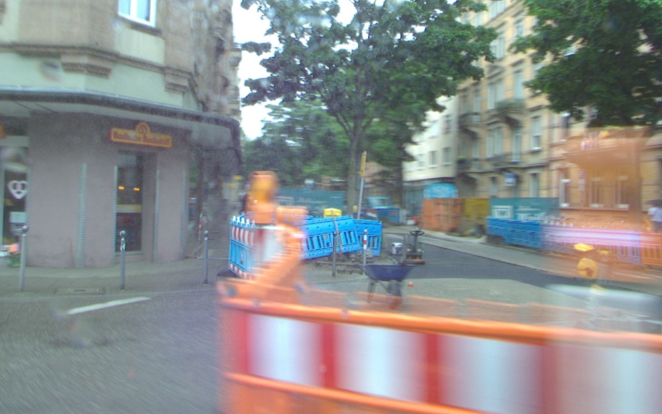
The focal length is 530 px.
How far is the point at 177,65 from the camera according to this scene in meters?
11.8

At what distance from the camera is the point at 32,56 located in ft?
32.5

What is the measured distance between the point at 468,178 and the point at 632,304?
3618 centimetres

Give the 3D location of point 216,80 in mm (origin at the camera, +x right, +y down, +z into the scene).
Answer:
(-5242, -5555, 23730)

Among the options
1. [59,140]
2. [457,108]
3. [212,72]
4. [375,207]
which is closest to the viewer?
[59,140]

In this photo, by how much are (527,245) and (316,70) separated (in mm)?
11638

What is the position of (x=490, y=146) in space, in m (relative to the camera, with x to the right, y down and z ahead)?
(12.06, -4.47, 42.36)

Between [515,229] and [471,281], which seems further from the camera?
[515,229]

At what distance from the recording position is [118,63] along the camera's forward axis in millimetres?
10691

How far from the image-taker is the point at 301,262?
169 inches

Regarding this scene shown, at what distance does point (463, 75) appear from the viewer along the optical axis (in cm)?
1668

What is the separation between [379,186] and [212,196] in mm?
53261

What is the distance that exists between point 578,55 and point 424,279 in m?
14.1

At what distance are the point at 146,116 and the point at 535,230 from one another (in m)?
16.4

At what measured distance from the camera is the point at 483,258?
1804 cm

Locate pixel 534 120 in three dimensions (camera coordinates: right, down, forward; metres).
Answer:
(13.03, -5.42, 36.11)

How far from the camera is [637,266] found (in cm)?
1697

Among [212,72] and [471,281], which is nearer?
[471,281]

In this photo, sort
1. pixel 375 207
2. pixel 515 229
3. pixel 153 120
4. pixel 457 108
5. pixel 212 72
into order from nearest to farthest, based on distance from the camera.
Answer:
pixel 153 120, pixel 212 72, pixel 515 229, pixel 457 108, pixel 375 207

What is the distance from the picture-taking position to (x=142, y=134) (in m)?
11.0

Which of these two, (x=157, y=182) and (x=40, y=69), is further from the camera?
(x=157, y=182)

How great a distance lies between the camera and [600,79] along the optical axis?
18210 mm

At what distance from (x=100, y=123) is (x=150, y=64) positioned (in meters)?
1.83
